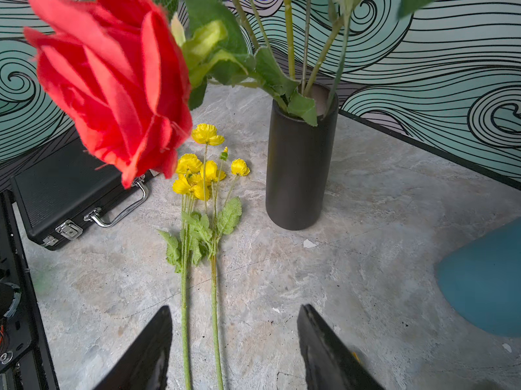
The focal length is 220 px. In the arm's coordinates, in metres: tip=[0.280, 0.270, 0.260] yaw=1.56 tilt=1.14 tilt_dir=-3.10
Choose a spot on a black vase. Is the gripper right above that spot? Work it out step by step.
Black vase: at (298, 169)
Going straight down, the gripper lands at: (253, 360)
Gap right in the image ~ 0.073 m
Gap up in the image ~ 0.180 m
Image right, in the arm's axes = (cos(yaw), sin(yaw)) = (cos(1.56), sin(1.56)) = (0.011, 1.000)
Image up, in the arm's axes = (-sin(yaw), cos(yaw)) = (-1.000, 0.011)
Move = gap right * image right + gap up * image up = 0.073 * (0.011, 1.000) + 0.180 * (-1.000, 0.011) = (-0.179, 0.075) m
New position = tip + move = (0.280, 0.270) + (-0.179, 0.075) = (0.101, 0.345) m
Distance to move = sqrt((-0.179)**2 + 0.075**2) = 0.194 m
Lined up (within 0.02 m)? 0.194 >= 0.02, so no
